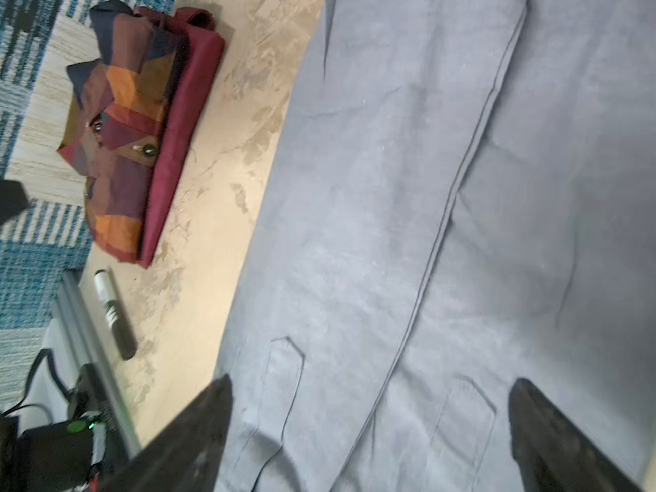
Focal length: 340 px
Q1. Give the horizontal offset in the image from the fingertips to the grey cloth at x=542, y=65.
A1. right 89 millimetres

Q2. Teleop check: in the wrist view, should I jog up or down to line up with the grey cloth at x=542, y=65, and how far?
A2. up 71 millimetres

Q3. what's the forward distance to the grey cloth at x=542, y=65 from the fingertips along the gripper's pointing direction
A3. 120 millimetres

